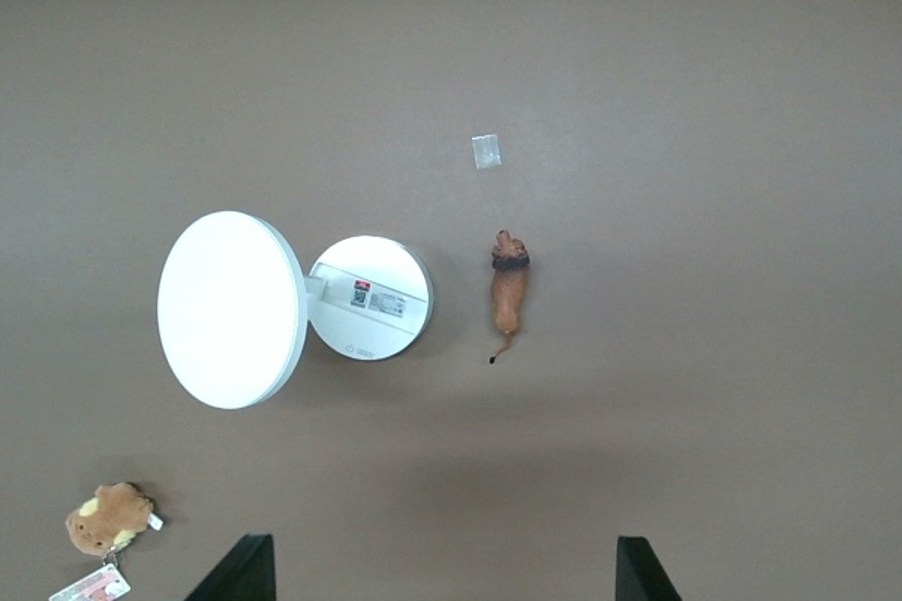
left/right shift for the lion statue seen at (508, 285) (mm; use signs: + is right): 32
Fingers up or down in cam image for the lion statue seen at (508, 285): up
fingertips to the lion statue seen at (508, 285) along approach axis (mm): 363
